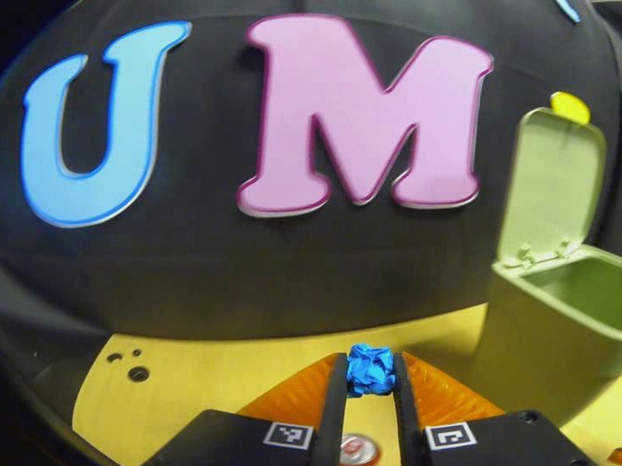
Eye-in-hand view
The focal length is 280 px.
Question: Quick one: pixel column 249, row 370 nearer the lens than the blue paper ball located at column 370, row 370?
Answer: no

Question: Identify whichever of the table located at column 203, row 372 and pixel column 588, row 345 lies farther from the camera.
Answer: the table located at column 203, row 372

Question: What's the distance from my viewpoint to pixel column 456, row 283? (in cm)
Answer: 46.3 centimetres

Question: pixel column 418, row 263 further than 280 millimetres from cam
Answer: yes

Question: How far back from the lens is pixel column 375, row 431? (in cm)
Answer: 30.6 centimetres

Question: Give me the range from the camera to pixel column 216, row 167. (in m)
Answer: 0.341 metres

